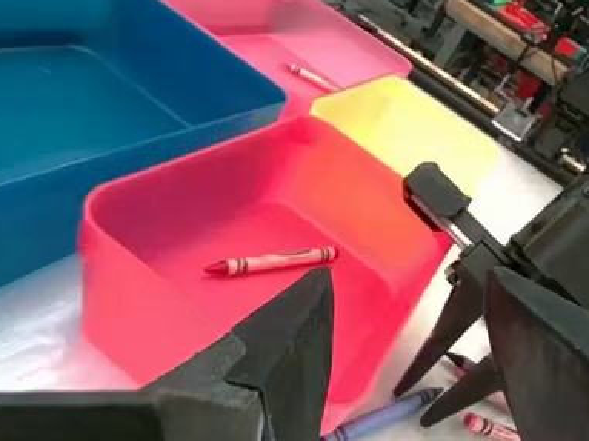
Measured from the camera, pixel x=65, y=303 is 25.1 centimeters away.
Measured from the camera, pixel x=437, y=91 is 73.6 centimeters away.
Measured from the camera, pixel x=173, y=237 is 28.9 centimeters away.
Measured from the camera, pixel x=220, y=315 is 27.1 centimeters away.
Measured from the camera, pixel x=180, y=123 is 39.9 centimeters away.
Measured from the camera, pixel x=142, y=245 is 27.0 centimeters away.
